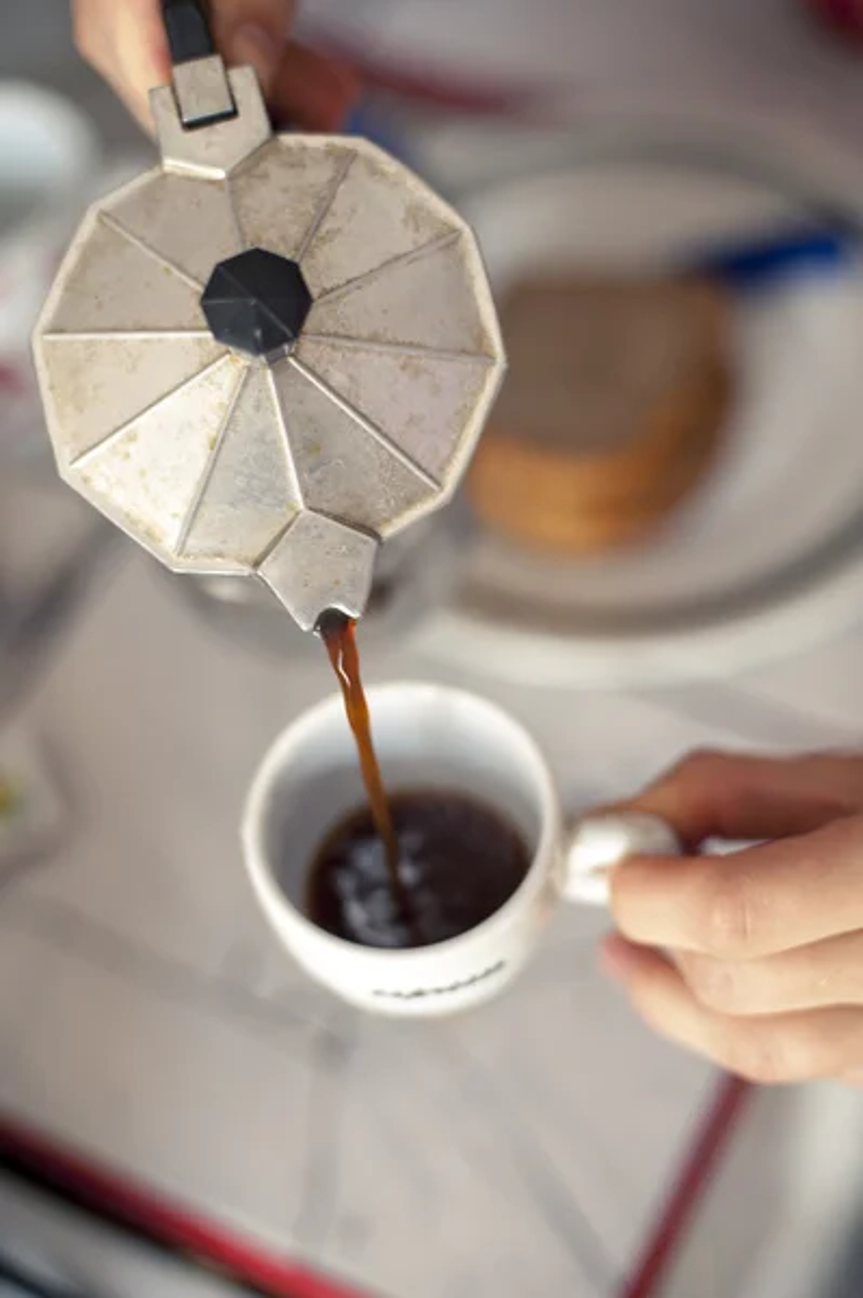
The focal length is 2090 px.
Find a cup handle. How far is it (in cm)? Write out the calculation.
Pixel: (611, 851)
Edge pixels: (563, 885), (662, 820)
Span in pixels = sqrt((662 - 563)**2 + (885 - 820)**2) = 118 px
True span ~ 2.5 cm
Distance from the camera = focal length * true span / span in pixels = 2090 * 2.5 / 118 = 44.3 cm
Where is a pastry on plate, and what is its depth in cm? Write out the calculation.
Pixel: (602, 407)
Edge pixels: (522, 541), (682, 280)
Span in pixels = sqrt((682 - 522)**2 + (541 - 280)**2) = 306 px
True span ~ 8.6 cm
Distance from the camera = focal length * true span / span in pixels = 2090 * 8.6 / 306 = 58.7 cm
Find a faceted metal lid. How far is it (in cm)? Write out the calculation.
Pixel: (269, 355)
Edge pixels: (243, 70), (303, 624)
Span in pixels = sqrt((303 - 243)**2 + (624 - 70)**2) = 557 px
True span ~ 10.1 cm
Distance from the camera = focal length * true span / span in pixels = 2090 * 10.1 / 557 = 37.9 cm
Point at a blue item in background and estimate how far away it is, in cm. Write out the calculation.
Pixel: (777, 258)
Edge pixels: (688, 269), (853, 245)
Span in pixels = sqrt((853 - 688)**2 + (269 - 245)**2) = 167 px
True span ~ 4.9 cm
Distance from the camera = focal length * true span / span in pixels = 2090 * 4.9 / 167 = 61.3 cm
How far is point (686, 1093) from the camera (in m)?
0.502
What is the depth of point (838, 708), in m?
0.557
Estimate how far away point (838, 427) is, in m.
0.596
